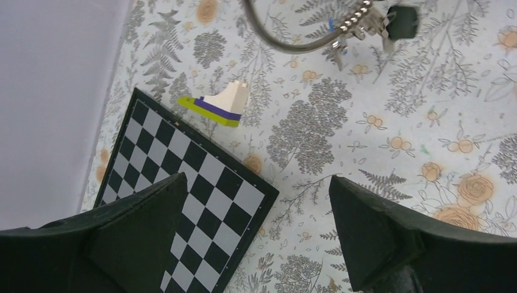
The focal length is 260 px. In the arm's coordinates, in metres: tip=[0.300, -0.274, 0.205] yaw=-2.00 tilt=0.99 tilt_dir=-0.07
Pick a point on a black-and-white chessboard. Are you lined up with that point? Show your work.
Black-and-white chessboard: at (160, 149)
Where the gripper would land if lowered straight down: (331, 168)
Error right in the image: about -0.270 m
Error up in the image: about 0.024 m
Image right, in the arm's axes = (cos(yaw), sin(yaw)) = (cos(-2.00), sin(-2.00)) = (-0.416, -0.909)
Image up, in the arm's axes = (-sin(yaw), cos(yaw)) = (0.909, -0.416)
Move = error right * image right + error up * image up = -0.270 * (-0.416, -0.909) + 0.024 * (0.909, -0.416) = (0.134, 0.235) m
Goal = tip + move = (0.300, -0.274) + (0.134, 0.235) = (0.434, -0.039) m
Length of the move = sqrt(0.134^2 + 0.235^2) = 0.271 m
Lined up (within 0.02 m)? 0.271 >= 0.02, so no
